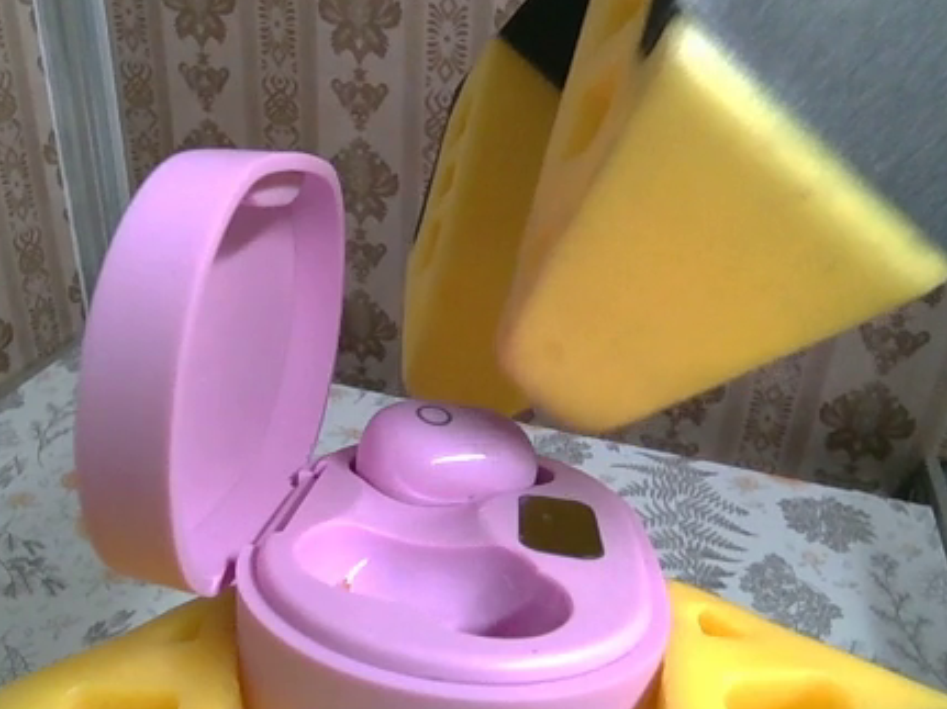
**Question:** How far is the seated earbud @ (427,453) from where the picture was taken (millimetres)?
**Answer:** 93 millimetres.

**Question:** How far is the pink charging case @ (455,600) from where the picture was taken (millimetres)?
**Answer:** 80 millimetres.

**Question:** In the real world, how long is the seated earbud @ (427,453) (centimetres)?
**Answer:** 2.0 centimetres.

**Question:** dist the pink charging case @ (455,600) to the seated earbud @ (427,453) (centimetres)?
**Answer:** 1.8 centimetres.

